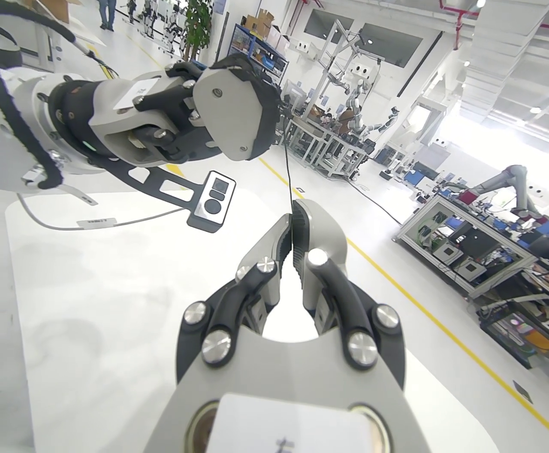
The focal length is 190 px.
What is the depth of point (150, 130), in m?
0.123
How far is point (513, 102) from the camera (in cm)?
451.9
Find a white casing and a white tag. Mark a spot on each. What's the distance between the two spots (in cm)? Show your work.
White casing: pixel (231, 117), depth ≈ 12.4 cm
White tag: pixel (248, 424), depth ≈ 4.4 cm
Offset in the image plane ≈ 11.4 cm
Depth offset = 12.4 - 4.4 = 8.0 cm
Straight-line distance = sqrt(offset in the image plane^2 + depth offset^2) = sqrt(11.4^2 + 8.0^2) = 13.9 cm
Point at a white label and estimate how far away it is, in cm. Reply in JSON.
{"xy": [94, 224], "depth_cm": 20.4}
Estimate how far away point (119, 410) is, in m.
0.233
